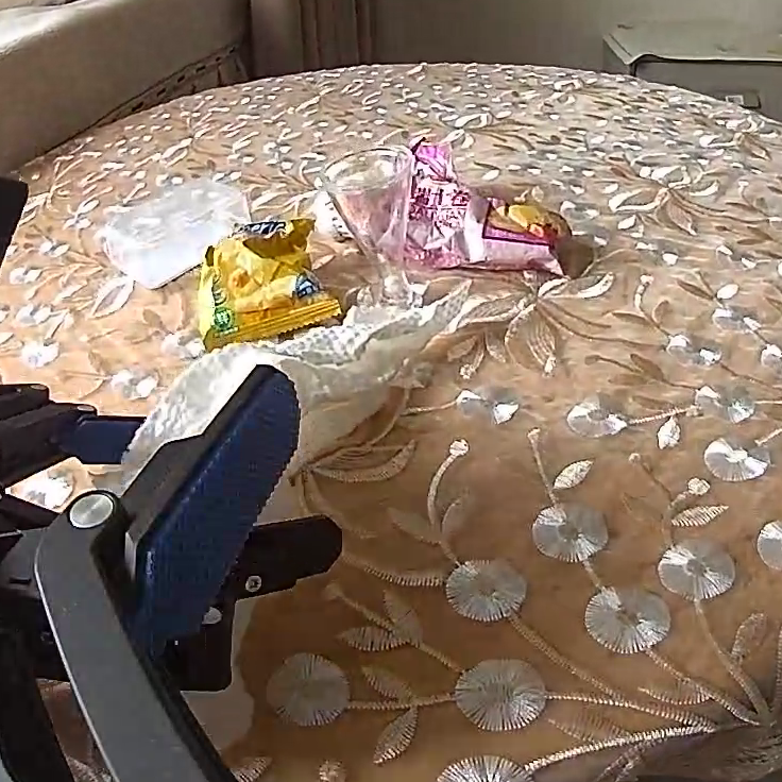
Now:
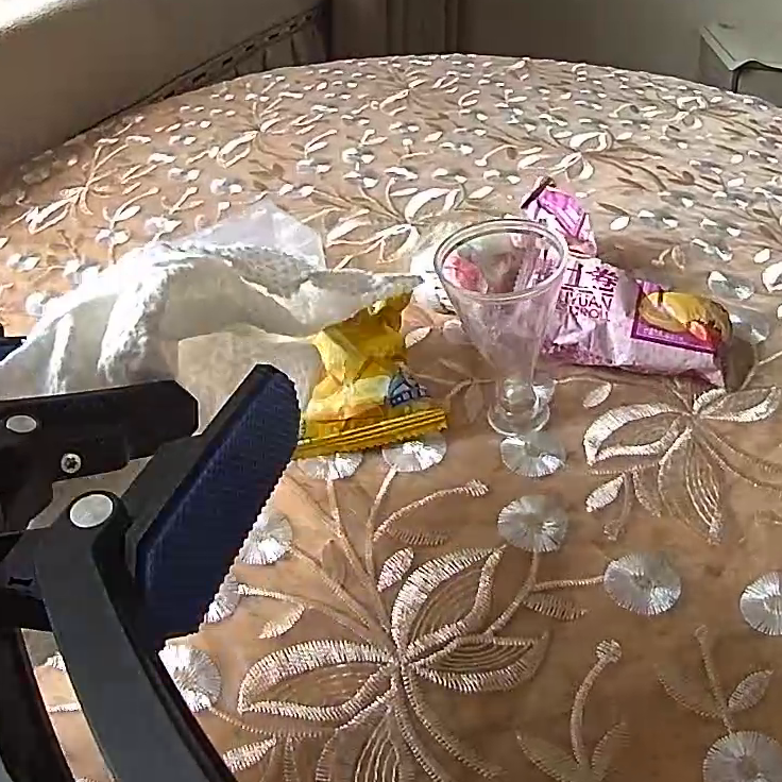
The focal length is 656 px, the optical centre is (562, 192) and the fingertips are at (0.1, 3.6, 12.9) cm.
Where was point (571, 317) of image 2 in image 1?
[435, 228]
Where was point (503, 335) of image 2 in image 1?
[381, 246]
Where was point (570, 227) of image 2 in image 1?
[437, 169]
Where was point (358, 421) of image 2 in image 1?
[273, 311]
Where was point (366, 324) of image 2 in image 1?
[278, 244]
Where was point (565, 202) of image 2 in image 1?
[435, 151]
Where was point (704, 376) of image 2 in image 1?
[544, 266]
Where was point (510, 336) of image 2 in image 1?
[386, 245]
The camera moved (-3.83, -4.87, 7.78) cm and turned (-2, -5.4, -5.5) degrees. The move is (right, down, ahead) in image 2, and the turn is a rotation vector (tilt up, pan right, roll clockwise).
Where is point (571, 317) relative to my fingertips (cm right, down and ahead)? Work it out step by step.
In image 1: (435, 228)
Lens distortion: small
With the camera's turn undone = (435, 228) rotated by (2, 5.4, 5.5) degrees = (496, 196)
Disparity in y = 196 - 317 = -121 px
Pixels from centre = 196 - 192 = 4 px
Depth = (focal length * move down - pixels from centre * move ahead) / disparity = (656 * (-4.87) - 4 * 7.78) / (-121) = (-3194.72 - 31.12) / (-121) = -3225.84 / (-121) = 26.7 cm
Right of the camera = (x - centre x) * depth / focal length = (571 - 562) * 26.7 / 656 = 0.4 cm
Down from the camera = (y - centre y) * depth / focal length = (317 - 192) * 26.7 / 656 = 5.1 cm
From the fingertips = (right, down, depth) - fingertips = (0.4, 5.1, 26.7) - (0.1, 3.6, 12.9) = (0.3, 1.5, 13.8) cm
Is that point where the fingertips would close? no
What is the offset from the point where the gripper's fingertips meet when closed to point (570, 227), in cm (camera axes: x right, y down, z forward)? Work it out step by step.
In image 1: (437, 169)
Lens distortion: small
With the camera's turn undone = (437, 169) rotated by (2, 5.4, 5.5) degrees = (504, 138)
Disparity in y = 138 - 227 = -89 px
Pixels from centre = 138 - 192 = -54 px
Depth = (focal length * move down - pixels from centre * move ahead) / disparity = (656 * (-4.87) - (-54) * 7.78) / (-89) = (-3194.72 - (-420.12)) / (-89) = -2774.6 / (-89) = 31.2 cm
Right of the camera = (x - centre x) * depth / focal length = (570 - 562) * 31.2 / 656 = 0.4 cm
Down from the camera = (y - centre y) * depth / focal length = (227 - 192) * 31.2 / 656 = 1.7 cm
From the fingertips = (right, down, depth) - fingertips = (0.4, 1.7, 31.2) - (0.1, 3.6, 12.9) = (0.3, -1.9, 18.3) cm
Is that point where the fingertips would close? no
